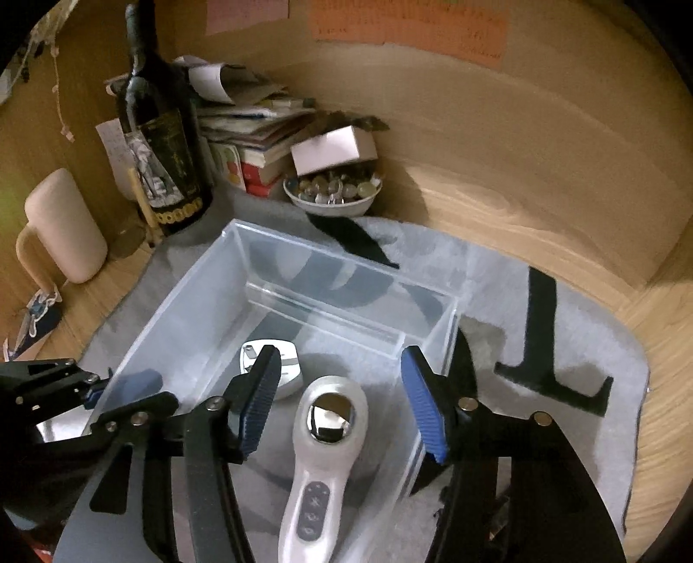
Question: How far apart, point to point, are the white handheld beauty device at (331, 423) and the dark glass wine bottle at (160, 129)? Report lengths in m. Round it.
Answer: It comes to 0.26 metres.

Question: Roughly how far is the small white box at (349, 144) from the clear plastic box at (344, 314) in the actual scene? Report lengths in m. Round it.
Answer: Somewhere around 0.15 metres.

